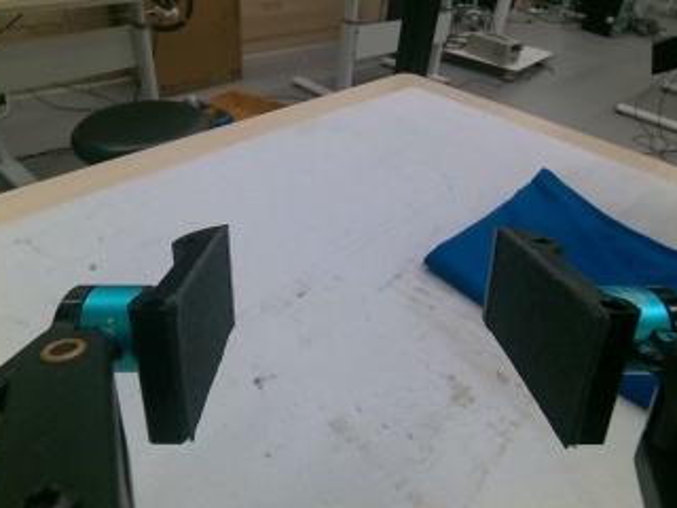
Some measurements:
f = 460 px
Along the viewing direction, how far away is the spot at <458, 363>?
Answer:
The spot at <458, 363> lies at roughly 0.287 metres from the camera.
Along the viewing direction, how far away is the spot at <153, 142>?
Answer:
The spot at <153, 142> lies at roughly 0.964 metres from the camera.
Along the viewing direction, how far away is the spot at <1, 39>?
Answer:
The spot at <1, 39> lies at roughly 1.865 metres from the camera.
Along the viewing direction, how far away is the spot at <398, 180>?
Answer:
The spot at <398, 180> lies at roughly 0.455 metres from the camera.
